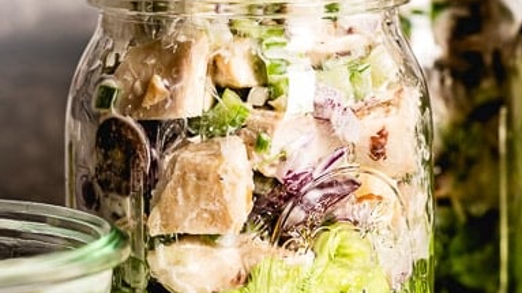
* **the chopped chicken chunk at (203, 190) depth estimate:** 58.7 cm
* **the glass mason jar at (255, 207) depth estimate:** 59.3 cm
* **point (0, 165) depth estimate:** 78.2 cm
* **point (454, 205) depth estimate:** 69.0 cm
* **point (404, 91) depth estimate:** 62.2 cm
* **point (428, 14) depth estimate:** 69.0 cm
